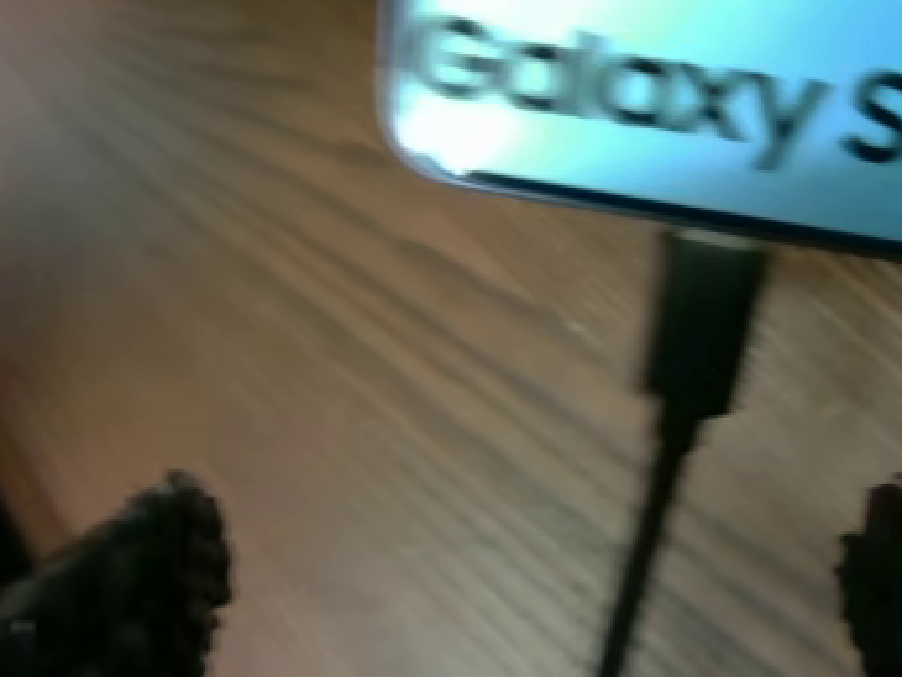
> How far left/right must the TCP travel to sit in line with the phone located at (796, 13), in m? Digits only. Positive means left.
-0.022
